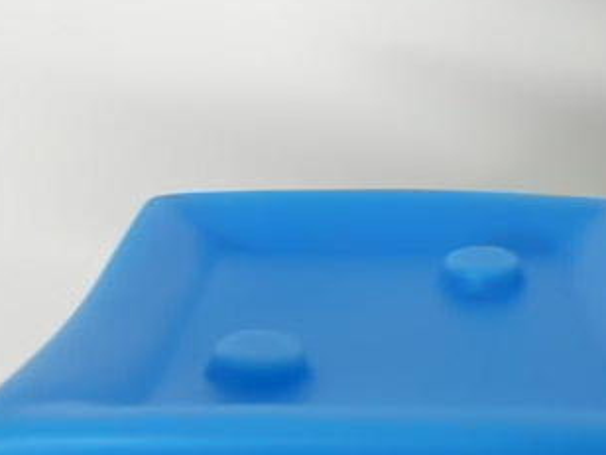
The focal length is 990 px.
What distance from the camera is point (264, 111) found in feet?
0.766

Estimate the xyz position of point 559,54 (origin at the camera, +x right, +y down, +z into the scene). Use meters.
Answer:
(0.059, -0.040, 0.223)

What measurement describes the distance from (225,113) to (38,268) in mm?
61

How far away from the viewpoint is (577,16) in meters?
0.220

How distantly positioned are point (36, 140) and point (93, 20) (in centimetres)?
3.2

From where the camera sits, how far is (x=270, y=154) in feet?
0.775

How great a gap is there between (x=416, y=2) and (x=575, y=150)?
0.051 m

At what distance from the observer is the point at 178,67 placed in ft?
0.762

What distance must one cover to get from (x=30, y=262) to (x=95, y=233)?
0.018m

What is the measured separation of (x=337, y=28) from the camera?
0.741 feet

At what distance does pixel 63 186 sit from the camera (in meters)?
0.244

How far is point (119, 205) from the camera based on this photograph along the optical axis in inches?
9.61

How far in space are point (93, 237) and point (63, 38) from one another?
4.8 centimetres

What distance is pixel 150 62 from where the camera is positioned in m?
0.233

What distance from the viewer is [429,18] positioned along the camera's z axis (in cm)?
22.3

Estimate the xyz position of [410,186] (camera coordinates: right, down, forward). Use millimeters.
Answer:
(25, -10, 236)

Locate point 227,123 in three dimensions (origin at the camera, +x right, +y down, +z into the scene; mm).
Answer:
(-18, -24, 235)
